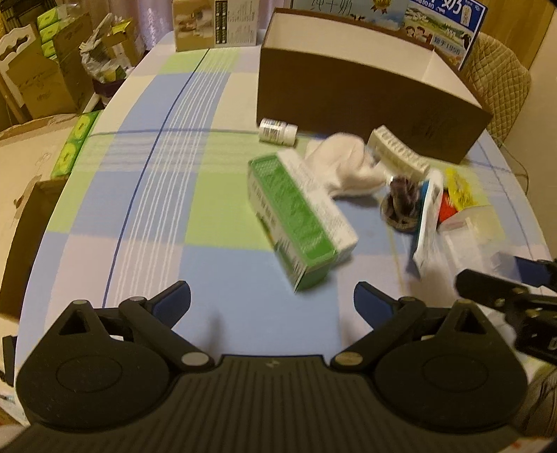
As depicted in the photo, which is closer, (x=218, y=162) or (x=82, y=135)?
(x=218, y=162)

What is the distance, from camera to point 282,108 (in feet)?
1.026

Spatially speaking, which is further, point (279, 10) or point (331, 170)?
point (279, 10)

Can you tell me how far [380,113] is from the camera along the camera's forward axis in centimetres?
30.3

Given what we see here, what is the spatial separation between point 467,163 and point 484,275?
0.355 meters

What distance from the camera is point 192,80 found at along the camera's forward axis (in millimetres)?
397

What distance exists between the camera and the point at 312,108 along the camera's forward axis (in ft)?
1.017

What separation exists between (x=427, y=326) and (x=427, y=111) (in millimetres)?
316

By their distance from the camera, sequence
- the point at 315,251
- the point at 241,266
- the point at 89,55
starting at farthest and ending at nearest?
the point at 89,55
the point at 241,266
the point at 315,251

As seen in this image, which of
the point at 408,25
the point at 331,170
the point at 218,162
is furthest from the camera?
the point at 408,25

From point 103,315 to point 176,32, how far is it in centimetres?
57.3

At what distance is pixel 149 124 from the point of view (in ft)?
1.088

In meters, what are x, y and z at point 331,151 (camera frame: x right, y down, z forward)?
(0.059, -0.082, 0.279)

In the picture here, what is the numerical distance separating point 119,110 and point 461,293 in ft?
1.611

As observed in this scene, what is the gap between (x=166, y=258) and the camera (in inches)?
9.43

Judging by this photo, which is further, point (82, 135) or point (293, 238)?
point (82, 135)

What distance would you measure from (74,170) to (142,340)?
13.34 inches

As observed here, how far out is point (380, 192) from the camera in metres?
0.308

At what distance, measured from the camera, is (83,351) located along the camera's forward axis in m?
0.051

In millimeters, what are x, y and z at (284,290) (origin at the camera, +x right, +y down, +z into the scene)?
(6, 59, 237)

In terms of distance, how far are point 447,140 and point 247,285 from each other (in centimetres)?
35.1

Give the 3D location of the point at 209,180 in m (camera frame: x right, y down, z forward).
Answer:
(-0.079, -0.052, 0.291)

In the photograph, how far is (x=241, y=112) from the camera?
36.0 centimetres
